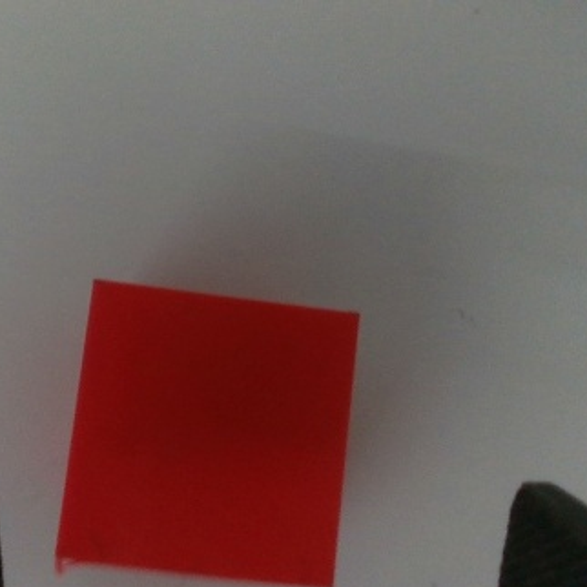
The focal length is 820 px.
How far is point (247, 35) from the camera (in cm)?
20.3
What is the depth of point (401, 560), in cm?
19.8
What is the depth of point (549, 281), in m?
0.20
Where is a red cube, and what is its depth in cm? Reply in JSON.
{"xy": [206, 465], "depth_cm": 15.2}
